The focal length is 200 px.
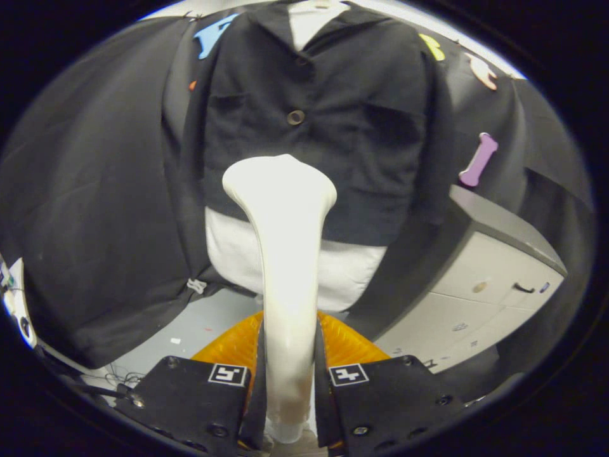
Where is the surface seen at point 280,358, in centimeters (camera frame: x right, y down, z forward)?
(-1.2, 8.6, 9.4)

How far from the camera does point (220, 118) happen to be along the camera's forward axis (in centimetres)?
27.2

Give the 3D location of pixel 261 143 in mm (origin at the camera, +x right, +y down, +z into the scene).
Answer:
(-65, -148, 282)

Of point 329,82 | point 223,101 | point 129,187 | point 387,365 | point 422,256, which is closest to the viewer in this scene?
point 387,365

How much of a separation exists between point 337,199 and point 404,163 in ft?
0.392

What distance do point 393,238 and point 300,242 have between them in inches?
8.84

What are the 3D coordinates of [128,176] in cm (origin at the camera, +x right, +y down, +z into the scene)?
(-72.5, -25.3, 57.9)

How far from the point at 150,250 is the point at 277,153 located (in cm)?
101.8

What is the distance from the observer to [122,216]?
24.93 inches

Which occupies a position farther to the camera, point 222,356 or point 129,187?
point 129,187

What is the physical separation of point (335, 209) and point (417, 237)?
0.188 metres

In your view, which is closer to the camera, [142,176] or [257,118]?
[257,118]

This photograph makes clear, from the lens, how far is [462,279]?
0.920 feet

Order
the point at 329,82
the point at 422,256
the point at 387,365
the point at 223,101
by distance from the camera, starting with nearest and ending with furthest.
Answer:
the point at 387,365 < the point at 329,82 < the point at 223,101 < the point at 422,256

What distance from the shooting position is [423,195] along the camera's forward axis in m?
0.300

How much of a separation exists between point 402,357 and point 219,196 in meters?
0.342

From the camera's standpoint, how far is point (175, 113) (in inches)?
24.29

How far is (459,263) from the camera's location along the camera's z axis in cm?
26.9

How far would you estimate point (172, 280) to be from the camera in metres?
1.114

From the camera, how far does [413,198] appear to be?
0.313 meters

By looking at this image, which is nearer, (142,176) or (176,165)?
(142,176)

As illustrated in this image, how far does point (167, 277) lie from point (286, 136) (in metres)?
1.265

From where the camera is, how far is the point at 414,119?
0.761ft
